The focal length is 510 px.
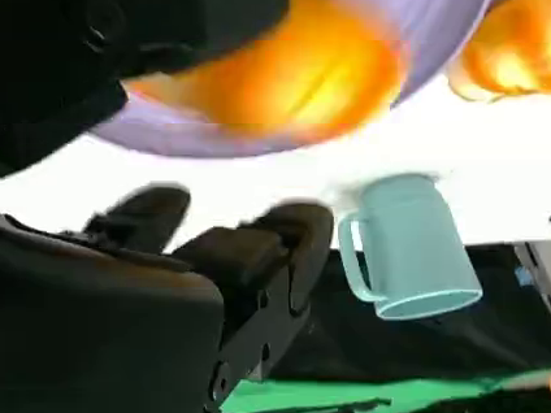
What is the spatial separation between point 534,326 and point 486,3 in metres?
0.970

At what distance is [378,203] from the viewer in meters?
0.401

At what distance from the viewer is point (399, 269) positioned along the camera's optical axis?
1.245ft

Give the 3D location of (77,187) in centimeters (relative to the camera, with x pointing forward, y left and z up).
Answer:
(32.4, 13.0, 1.2)

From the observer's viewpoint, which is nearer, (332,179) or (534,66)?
(534,66)

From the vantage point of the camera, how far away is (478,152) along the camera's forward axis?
38.7 cm

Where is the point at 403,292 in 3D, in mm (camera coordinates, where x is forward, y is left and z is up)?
(373, -89, -61)

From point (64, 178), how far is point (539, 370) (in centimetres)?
97.2

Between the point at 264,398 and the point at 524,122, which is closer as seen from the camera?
the point at 524,122

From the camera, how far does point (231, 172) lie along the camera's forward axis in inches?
13.80

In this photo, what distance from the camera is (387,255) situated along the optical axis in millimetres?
387

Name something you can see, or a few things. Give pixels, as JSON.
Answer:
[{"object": "bread", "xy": [312, 68]}]

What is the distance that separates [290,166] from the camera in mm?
358

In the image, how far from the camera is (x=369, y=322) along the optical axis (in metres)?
0.886

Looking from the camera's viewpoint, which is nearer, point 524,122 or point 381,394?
point 524,122

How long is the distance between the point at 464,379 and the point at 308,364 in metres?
0.298

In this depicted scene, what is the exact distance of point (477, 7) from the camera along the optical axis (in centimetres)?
20.8

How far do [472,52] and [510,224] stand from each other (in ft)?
1.155
